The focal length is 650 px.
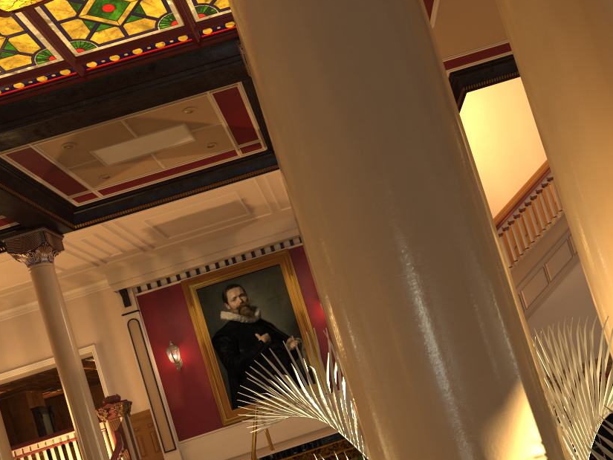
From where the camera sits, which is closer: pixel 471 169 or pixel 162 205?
pixel 471 169

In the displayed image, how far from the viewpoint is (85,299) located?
15.6 metres

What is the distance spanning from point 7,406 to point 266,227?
28.4 ft

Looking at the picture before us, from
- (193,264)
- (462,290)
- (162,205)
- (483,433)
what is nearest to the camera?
(483,433)

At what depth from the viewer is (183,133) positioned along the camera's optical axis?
9.56 meters

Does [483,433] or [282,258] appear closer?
[483,433]

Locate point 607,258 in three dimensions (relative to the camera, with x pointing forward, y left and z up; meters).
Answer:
(1.90, -0.92, -0.08)

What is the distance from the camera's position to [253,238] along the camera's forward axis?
588 inches

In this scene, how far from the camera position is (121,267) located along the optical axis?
15016 millimetres

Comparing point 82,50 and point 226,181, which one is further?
point 226,181

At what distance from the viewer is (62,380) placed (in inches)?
392

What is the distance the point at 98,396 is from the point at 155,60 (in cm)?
1522

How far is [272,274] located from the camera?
1507 cm

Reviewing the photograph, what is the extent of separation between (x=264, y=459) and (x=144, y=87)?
19.8ft

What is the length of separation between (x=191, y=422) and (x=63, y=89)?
886cm

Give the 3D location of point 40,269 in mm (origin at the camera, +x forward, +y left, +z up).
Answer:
(10379, 3975, -642)

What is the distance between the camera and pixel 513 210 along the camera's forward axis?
37.2 ft

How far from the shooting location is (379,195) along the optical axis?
1076mm

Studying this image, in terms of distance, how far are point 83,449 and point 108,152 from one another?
4293 mm

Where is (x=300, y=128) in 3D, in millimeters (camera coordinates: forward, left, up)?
(1163, 10, 169)

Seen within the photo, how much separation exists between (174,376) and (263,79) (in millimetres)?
14230

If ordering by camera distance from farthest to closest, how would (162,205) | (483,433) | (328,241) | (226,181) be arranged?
(162,205), (226,181), (328,241), (483,433)

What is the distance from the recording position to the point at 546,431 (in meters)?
1.01
